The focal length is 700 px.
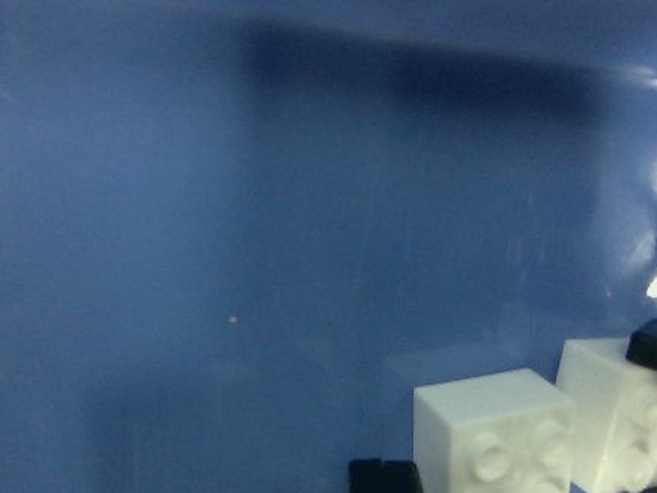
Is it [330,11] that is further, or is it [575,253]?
[575,253]

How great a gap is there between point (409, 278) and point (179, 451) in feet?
0.214

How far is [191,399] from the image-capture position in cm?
15.4

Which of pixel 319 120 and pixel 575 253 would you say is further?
pixel 575 253

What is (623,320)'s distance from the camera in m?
0.186

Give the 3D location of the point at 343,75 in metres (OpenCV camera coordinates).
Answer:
(0.003, -0.035, 0.144)

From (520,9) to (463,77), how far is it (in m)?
0.019

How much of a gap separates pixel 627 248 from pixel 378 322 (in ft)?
0.232

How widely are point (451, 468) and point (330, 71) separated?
8.8cm

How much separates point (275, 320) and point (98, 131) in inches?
2.15

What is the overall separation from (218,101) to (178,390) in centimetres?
6.2

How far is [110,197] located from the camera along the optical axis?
137mm

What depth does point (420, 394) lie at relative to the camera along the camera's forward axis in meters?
0.168

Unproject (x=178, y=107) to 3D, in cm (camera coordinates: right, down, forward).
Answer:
(-2.9, -2.7, 13.6)

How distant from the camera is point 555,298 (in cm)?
17.8

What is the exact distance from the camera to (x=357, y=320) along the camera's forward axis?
16.2 centimetres

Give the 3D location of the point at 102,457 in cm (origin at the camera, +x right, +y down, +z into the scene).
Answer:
(-4.9, 4.6, 15.2)

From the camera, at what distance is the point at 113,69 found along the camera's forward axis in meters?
0.130

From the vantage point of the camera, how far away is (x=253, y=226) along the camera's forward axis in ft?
0.487

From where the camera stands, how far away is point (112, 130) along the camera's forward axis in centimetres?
13.4

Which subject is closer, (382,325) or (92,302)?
(92,302)
